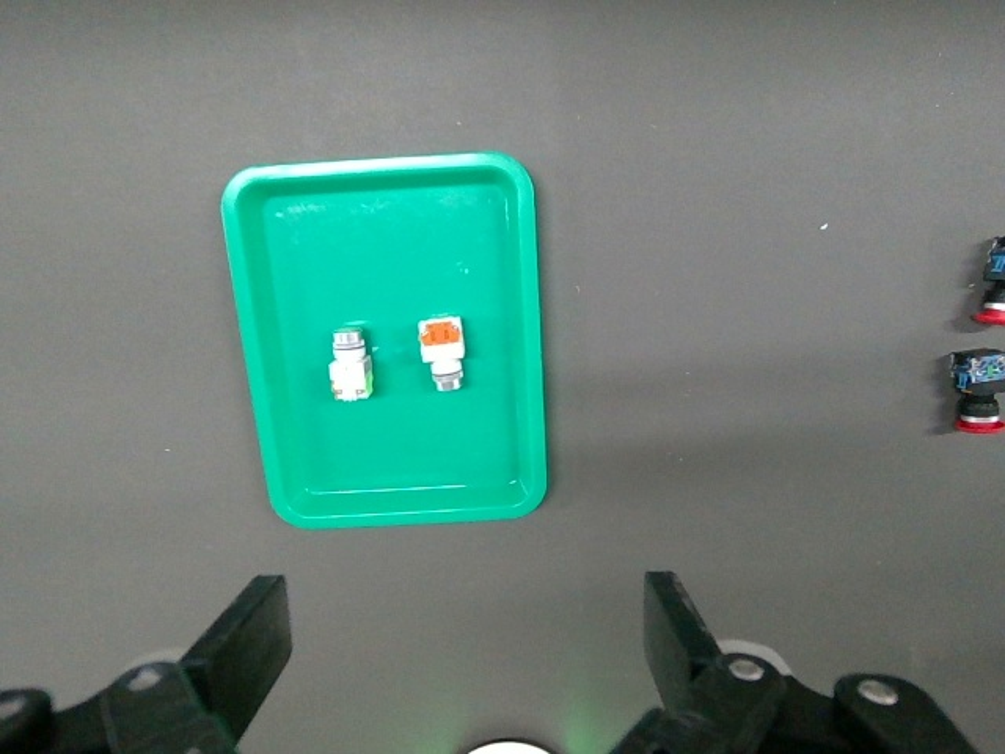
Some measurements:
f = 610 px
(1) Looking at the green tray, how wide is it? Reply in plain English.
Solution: The width across the green tray works out to 26.2 cm.
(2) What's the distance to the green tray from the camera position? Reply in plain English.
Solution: The depth of the green tray is 54.6 cm.
